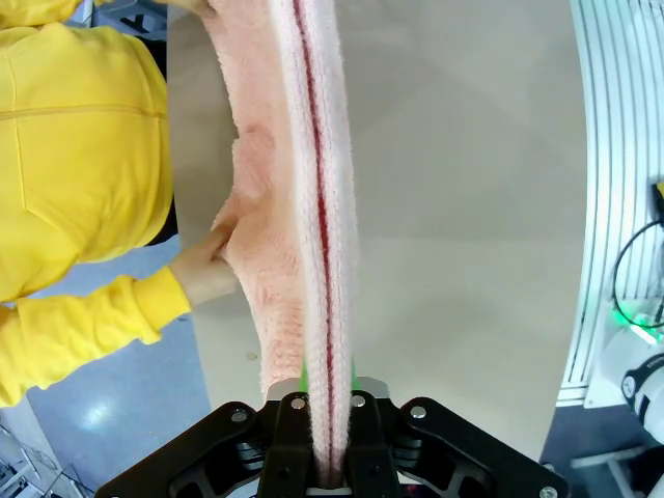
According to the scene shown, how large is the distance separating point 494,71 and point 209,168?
417 mm

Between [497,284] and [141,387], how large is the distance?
2032 mm

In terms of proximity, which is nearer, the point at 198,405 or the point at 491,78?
the point at 491,78

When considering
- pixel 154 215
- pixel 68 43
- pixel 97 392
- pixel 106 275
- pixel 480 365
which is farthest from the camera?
pixel 97 392

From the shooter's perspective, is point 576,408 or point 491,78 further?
point 576,408

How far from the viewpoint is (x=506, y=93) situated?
413 millimetres

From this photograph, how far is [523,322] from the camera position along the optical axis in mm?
480

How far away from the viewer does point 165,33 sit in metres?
1.268

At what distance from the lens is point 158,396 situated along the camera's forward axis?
1851 millimetres

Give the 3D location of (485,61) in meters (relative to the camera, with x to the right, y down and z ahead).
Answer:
(0.196, -0.246, 0.409)

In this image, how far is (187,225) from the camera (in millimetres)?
554

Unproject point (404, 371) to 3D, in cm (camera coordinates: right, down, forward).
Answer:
(10.9, 17.4, 53.6)

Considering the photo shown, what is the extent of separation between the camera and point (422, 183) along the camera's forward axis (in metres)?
0.466

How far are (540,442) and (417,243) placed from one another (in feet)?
1.375

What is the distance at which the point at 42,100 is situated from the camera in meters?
0.318

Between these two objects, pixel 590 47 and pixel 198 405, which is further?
pixel 198 405

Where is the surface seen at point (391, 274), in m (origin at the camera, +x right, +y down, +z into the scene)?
(0.082, 0.026, 0.504)

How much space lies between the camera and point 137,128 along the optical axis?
0.485 metres

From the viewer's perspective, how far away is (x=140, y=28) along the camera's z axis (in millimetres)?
1197

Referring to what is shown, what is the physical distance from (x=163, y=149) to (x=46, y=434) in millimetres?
3404

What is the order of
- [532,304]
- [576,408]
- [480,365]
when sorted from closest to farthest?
[532,304] → [480,365] → [576,408]

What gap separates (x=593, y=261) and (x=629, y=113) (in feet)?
0.927

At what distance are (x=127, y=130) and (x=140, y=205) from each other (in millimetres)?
125
